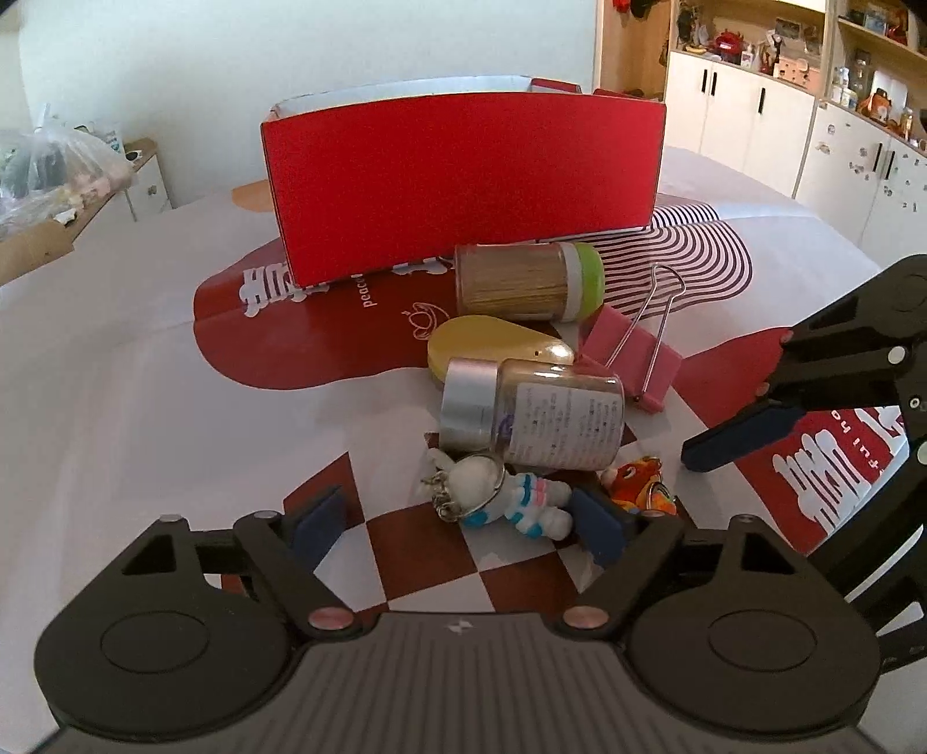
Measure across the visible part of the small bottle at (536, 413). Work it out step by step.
True size ≈ 6.6 cm
Endpoints: (441, 407), (623, 420)
Apparent size = √((623 − 441)² + (420 − 407)²) = 182 px
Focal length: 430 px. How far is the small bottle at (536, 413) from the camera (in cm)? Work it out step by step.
Depth = focal length × true size / apparent size = 430 × 6.6 / 182 = 15.6 cm
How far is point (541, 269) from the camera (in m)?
0.216
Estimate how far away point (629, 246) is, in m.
0.306
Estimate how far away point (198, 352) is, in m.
0.228
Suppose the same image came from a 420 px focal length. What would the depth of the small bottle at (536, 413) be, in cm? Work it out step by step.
Depth = focal length × true size / apparent size = 420 × 6.6 / 182 = 15.2 cm
